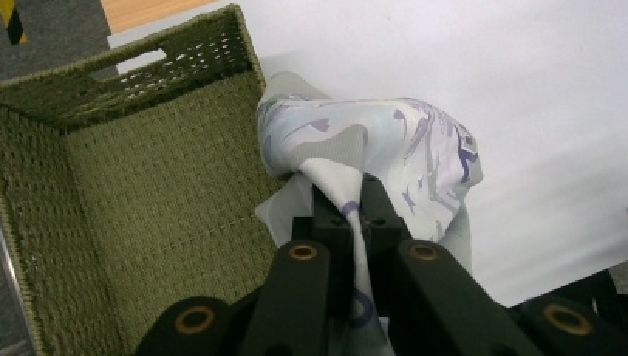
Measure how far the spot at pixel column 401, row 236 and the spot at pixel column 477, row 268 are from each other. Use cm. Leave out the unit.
39.3
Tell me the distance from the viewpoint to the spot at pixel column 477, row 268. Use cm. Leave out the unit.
41.8
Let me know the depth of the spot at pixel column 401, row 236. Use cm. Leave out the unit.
8.4
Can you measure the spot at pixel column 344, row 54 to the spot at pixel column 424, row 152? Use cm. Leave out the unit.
31.0
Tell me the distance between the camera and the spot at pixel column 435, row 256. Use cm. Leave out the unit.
7.2
